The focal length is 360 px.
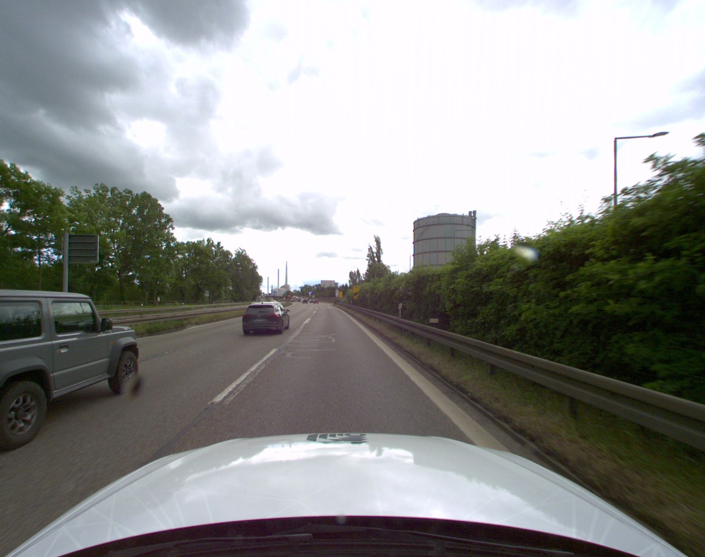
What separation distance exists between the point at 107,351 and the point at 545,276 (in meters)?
6.81

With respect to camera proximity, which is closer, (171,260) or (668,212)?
(668,212)

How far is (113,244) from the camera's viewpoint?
4394 cm

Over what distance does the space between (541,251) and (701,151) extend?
2179 millimetres

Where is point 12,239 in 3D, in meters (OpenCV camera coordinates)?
(-33.31, -3.71, 33.82)

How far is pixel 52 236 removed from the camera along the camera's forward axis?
107ft

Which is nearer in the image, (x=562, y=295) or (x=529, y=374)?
(x=529, y=374)

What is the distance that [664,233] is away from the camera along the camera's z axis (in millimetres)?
3825

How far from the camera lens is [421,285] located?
45.2 ft

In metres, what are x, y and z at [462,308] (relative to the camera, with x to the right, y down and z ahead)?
(2.78, 0.77, 9.42)

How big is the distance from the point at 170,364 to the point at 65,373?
427cm

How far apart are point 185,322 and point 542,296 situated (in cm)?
2211

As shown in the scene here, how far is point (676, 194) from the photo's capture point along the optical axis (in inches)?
151

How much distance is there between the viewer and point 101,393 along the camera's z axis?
502 cm

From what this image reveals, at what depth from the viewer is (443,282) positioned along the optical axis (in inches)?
408

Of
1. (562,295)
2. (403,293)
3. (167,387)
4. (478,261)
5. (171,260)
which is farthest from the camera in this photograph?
(171,260)

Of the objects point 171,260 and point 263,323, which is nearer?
point 263,323

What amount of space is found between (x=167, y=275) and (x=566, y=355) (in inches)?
2220

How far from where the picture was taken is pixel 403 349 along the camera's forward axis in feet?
33.5

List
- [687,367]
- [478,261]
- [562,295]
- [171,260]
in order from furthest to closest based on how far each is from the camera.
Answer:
[171,260]
[478,261]
[562,295]
[687,367]

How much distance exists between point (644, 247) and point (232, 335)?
14.7 m

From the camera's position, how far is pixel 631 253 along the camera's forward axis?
4206mm

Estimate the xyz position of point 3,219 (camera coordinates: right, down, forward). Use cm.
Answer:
(-2756, -455, 2725)
